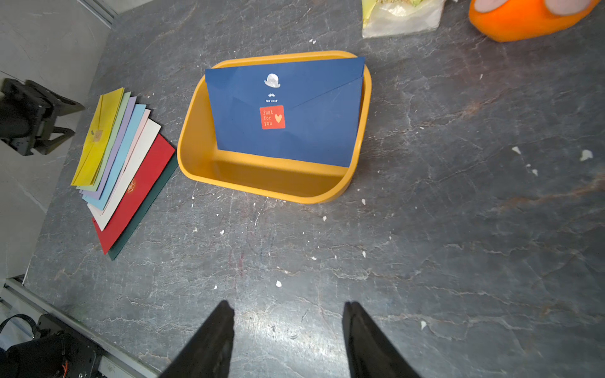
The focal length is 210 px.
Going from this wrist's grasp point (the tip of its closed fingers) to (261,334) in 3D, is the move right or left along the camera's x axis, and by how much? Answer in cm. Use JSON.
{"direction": "left", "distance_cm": 3.8}

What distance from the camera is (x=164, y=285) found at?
335mm

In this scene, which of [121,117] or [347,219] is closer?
[347,219]

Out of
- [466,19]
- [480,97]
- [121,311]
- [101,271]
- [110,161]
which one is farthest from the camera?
[110,161]

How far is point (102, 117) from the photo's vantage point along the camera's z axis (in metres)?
0.501

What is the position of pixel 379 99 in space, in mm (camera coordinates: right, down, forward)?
(113, -107, 271)

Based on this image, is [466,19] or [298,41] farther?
[298,41]

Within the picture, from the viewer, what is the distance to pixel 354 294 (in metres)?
0.235

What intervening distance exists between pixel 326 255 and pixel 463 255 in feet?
0.447

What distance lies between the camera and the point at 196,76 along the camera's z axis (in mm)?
417

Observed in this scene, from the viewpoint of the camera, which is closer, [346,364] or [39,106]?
[346,364]

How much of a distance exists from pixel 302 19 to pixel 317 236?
12.83 inches

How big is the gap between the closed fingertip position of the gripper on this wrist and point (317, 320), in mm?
175

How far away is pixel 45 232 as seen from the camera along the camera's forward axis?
501mm

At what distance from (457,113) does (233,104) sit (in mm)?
270

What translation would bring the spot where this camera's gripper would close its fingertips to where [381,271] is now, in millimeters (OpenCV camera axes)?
(97, 33, 135)

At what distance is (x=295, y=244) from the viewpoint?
272mm

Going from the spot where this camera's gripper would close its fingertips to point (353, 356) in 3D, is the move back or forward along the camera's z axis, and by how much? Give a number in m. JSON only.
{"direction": "back", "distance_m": 0.021}

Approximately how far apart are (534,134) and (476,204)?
83 millimetres

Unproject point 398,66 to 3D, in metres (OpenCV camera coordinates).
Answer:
(0.137, -0.146, 0.271)

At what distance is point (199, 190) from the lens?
35.0cm

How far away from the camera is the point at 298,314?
25.2 centimetres

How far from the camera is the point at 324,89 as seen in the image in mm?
225

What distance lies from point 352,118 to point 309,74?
2.51 inches

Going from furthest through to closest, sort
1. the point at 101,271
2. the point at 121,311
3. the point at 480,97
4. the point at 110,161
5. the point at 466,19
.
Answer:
the point at 110,161 → the point at 101,271 → the point at 121,311 → the point at 466,19 → the point at 480,97

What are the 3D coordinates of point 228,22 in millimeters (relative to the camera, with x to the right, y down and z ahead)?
(-124, -307, 417)

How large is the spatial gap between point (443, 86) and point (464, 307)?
0.725 feet
